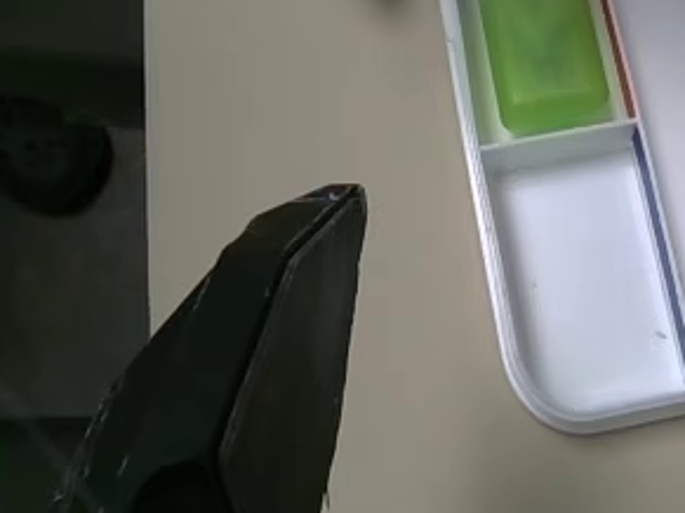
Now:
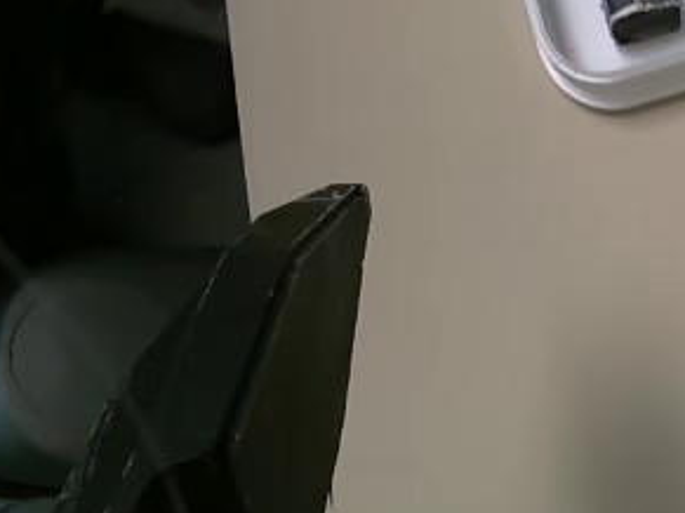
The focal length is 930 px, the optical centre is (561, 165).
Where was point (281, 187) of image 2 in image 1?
hidden
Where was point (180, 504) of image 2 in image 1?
on the gripper
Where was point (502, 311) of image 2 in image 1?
out of view
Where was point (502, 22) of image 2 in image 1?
[464, 320]
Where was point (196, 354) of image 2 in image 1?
on the gripper
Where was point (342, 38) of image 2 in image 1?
hidden
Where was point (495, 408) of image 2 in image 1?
out of view
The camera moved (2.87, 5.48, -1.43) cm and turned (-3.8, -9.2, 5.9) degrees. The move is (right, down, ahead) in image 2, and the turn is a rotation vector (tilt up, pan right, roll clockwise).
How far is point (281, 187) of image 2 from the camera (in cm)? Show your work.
In image 1: hidden, so can't triangulate
Depth by eye ≈ 21.8 cm
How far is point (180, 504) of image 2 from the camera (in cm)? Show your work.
In image 1: it moves with the camera, so can't triangulate
Depth by eye ≈ 7.2 cm
